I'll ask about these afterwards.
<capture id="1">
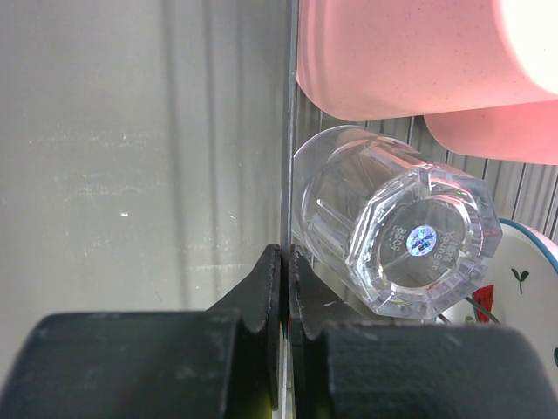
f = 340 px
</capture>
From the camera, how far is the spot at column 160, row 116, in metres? About 0.202 m.
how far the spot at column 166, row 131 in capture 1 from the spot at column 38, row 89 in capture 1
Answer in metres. About 0.070 m.
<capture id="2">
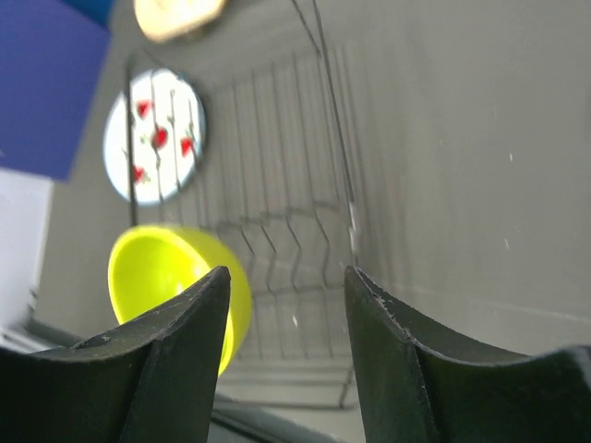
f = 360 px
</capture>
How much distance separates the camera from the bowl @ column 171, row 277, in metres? About 0.275 m.
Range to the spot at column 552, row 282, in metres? About 0.328 m.
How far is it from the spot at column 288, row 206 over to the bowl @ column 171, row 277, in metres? About 0.210 m.
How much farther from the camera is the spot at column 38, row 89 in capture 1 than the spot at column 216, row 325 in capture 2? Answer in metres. 0.067 m.
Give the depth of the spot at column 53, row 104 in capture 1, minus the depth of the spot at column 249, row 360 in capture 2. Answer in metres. -0.268 m.
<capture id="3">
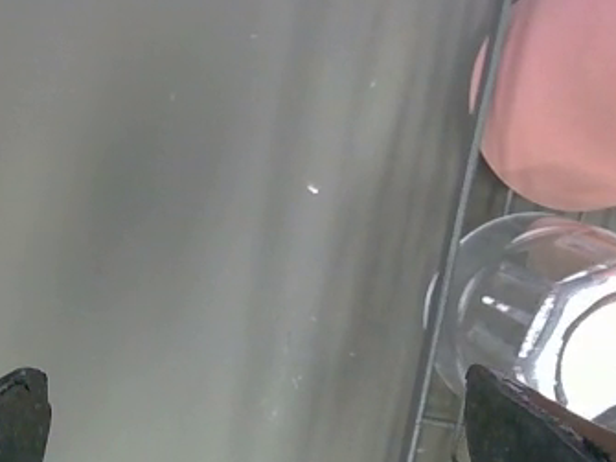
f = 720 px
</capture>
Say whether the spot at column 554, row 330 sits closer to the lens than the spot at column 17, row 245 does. Yes.
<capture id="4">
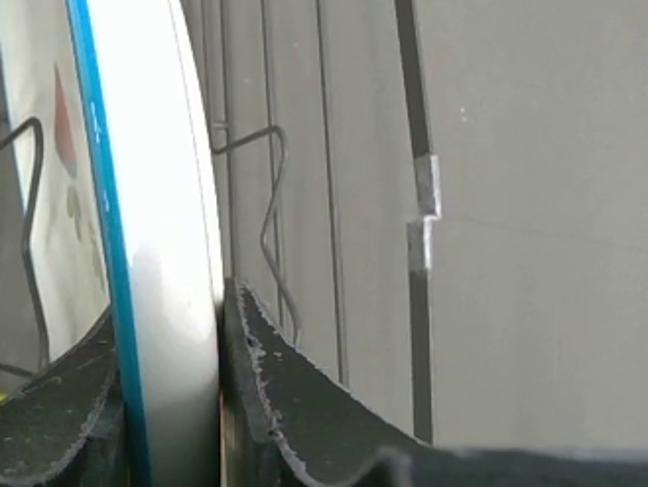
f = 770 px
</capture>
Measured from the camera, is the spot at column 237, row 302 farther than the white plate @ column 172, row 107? Yes.
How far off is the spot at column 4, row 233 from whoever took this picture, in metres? About 0.300 m.
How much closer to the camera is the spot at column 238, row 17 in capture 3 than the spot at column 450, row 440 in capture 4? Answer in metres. 0.125 m.
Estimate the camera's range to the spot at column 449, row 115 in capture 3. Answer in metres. About 0.305 m.
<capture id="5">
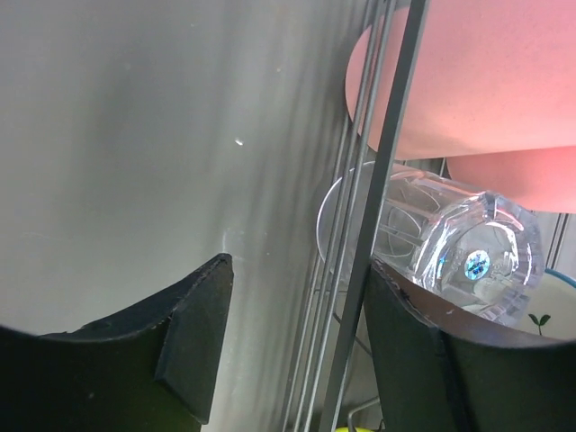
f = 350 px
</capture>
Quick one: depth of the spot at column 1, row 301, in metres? About 0.170 m.
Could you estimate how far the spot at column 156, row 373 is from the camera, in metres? About 0.072 m.
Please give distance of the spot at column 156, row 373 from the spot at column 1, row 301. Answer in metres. About 0.151 m.
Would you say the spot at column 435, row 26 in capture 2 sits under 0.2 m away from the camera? No.
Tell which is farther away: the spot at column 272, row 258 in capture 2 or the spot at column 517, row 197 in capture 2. The spot at column 272, row 258 in capture 2.
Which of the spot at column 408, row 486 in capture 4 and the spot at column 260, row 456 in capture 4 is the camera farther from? The spot at column 260, row 456 in capture 4.
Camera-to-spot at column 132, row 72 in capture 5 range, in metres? About 0.177 m.
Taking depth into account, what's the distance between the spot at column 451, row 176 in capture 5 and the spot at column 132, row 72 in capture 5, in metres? About 0.209 m.
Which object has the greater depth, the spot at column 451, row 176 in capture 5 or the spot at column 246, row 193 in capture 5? The spot at column 451, row 176 in capture 5.
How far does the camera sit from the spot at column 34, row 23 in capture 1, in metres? About 0.178 m.
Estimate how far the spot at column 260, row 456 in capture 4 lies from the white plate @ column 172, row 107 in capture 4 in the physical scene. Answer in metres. About 0.044 m.
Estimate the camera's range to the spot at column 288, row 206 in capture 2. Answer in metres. About 0.456 m.
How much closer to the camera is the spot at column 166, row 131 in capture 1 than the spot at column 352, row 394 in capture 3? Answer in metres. 0.095 m.
